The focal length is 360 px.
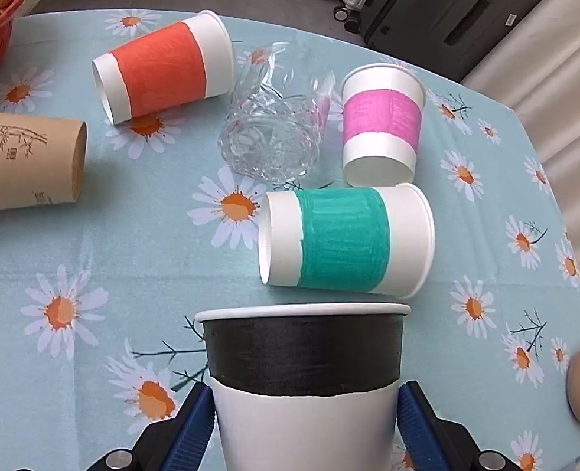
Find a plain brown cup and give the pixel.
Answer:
(12,163)

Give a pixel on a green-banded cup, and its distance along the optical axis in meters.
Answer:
(345,240), 0.192 meters

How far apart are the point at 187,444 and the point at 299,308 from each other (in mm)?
48

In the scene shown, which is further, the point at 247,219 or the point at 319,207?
the point at 247,219

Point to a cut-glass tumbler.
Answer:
(274, 122)

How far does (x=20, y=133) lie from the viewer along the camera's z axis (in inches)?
6.28

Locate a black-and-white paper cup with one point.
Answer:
(304, 435)

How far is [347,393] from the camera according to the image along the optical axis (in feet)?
0.30

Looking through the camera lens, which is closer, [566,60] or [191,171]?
[191,171]

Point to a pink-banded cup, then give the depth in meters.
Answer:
[384,125], 0.251 meters

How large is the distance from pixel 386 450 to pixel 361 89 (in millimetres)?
255

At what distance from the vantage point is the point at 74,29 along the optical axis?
0.923ft

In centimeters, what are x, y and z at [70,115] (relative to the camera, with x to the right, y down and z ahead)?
(-17.0, -10.1, 23.8)

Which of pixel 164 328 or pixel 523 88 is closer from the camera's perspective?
pixel 164 328

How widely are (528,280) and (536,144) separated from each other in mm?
832

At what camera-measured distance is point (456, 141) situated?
1.235 ft

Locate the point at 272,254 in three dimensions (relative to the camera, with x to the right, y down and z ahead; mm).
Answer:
(-9, 10, 189)

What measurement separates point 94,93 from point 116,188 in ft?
0.34

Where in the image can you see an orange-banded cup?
(162, 66)

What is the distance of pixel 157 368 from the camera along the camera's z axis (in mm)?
184

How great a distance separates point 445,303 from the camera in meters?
0.27

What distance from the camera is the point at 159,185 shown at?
0.24 metres

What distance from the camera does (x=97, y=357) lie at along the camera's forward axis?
17.6cm
